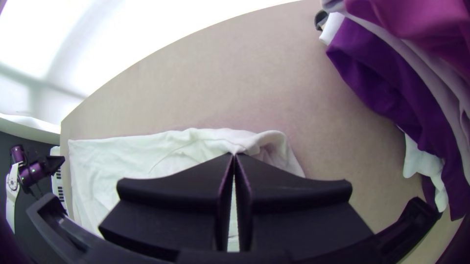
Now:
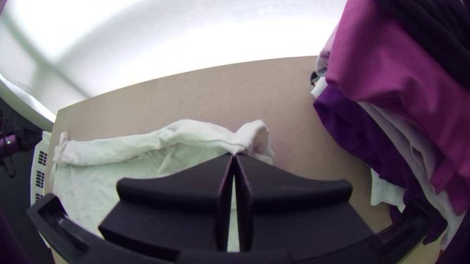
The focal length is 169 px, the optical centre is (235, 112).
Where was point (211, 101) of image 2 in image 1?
[199, 71]
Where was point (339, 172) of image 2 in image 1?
[366, 138]
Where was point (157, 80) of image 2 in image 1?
[141, 62]
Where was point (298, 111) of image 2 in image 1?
[306, 65]
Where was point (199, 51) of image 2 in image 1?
[180, 19]
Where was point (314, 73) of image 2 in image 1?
[320, 13]
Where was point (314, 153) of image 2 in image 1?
[334, 116]
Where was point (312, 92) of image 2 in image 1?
[321, 37]
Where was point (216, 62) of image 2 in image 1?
[200, 26]
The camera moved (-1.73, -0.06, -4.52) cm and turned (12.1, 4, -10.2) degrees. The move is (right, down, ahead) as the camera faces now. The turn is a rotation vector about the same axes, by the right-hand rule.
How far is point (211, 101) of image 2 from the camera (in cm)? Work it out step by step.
Match in image 1: (199, 71)
Lens distortion: small
With the camera's turn undone = (199, 71) rotated by (-12.1, -4, 10.2) degrees = (192, 100)
Shift in x = 192 - 211 = -19 px
Pixels from centre = 192 - 235 = -43 px
Depth = (focal length * move right - pixels from centre * move ahead) / shift = (169 * (-1.73) - (-43) * (-4.52)) / (-19) = (-292.37 - 194.36) / (-19) = -486.73 / (-19) = 25.6 cm
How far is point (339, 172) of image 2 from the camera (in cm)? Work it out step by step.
Match in image 1: (366, 138)
Lens distortion: too large to triangulate
Depth by eye ≈ 17.4 cm
